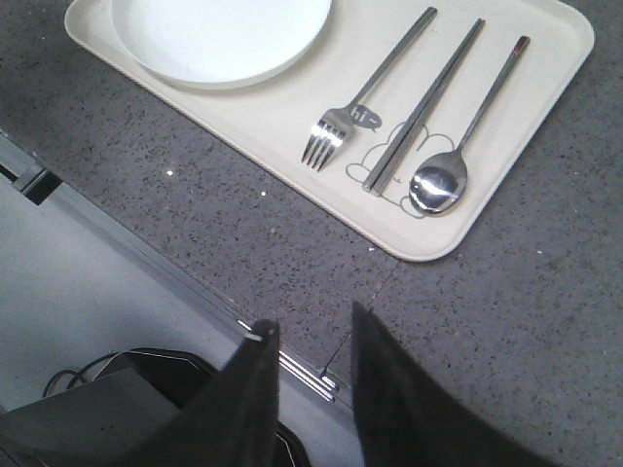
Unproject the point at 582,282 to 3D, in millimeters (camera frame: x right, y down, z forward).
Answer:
(180, 40, 318)

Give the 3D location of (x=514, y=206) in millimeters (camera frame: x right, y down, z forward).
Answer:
(145, -11, 341)

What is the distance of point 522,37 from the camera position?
0.397 m

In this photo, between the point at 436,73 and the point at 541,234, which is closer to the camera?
the point at 541,234

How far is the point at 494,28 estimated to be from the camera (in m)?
0.404

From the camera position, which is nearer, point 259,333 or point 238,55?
point 259,333

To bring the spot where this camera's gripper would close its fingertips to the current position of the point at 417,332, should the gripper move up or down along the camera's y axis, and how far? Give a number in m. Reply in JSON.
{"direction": "down", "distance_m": 0.039}

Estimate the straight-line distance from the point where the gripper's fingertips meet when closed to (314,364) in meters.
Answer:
0.195

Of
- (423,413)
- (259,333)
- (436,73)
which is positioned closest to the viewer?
(423,413)

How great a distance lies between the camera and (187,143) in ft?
1.211

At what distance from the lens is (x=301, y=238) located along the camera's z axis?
1.101ft

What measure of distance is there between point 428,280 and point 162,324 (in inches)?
36.85

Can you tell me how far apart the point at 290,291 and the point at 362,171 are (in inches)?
4.10

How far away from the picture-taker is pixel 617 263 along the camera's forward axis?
12.69 inches

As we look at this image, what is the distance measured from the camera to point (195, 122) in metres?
0.375

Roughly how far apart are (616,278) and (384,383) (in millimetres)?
302

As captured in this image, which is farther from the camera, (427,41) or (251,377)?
(427,41)

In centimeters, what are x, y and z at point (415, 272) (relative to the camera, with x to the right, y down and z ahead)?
(7.2, 3.4, 32.4)

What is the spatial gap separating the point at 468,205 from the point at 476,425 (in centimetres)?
28.6

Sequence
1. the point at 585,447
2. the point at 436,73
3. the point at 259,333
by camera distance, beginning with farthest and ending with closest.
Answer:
1. the point at 436,73
2. the point at 585,447
3. the point at 259,333

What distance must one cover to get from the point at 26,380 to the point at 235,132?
1.031 m

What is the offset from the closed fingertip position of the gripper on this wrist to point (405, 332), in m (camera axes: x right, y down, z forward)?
(0.059, 0.039, 0.192)

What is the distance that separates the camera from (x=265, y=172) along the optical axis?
0.358 m

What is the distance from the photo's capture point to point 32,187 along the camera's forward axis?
40.2 centimetres

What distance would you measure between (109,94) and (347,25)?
0.204 metres

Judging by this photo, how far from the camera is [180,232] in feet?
1.117

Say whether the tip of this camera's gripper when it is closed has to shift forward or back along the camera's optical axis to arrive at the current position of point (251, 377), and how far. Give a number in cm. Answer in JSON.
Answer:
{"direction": "back", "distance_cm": 3.1}
